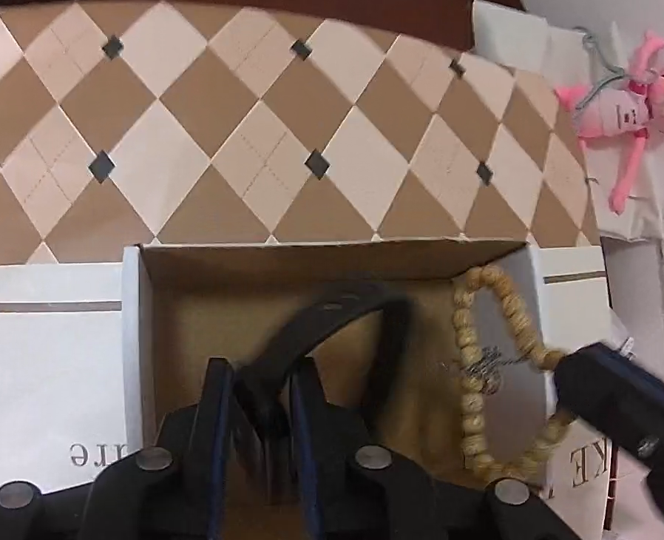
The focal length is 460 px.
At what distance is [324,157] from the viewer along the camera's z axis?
259 millimetres

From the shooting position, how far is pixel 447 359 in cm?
25.0

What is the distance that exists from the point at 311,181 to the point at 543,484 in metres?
0.200

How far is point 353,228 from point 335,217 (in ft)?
0.039

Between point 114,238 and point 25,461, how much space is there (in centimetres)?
12.6

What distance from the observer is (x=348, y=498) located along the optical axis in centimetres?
7.5

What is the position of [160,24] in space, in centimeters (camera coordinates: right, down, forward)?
(-10.4, -15.7, 24.4)

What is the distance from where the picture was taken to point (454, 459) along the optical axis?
0.789 feet

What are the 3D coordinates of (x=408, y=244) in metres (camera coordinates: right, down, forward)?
(0.032, -0.010, 0.185)

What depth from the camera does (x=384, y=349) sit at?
236 mm

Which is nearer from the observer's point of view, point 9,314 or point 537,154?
point 9,314

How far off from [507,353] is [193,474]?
0.602ft

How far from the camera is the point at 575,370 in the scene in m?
0.123

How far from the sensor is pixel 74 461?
0.596ft

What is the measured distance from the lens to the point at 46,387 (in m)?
0.185

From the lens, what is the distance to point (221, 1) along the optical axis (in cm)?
79.1

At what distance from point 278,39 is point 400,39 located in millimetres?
93

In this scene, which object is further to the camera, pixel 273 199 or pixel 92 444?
pixel 273 199

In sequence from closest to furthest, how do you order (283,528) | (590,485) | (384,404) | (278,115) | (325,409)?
1. (325,409)
2. (283,528)
3. (384,404)
4. (278,115)
5. (590,485)

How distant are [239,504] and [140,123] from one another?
208 mm

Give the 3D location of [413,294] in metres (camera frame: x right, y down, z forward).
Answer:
(0.046, 0.013, 0.250)

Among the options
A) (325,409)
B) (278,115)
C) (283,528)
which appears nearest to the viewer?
(325,409)

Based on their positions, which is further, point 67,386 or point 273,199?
point 273,199
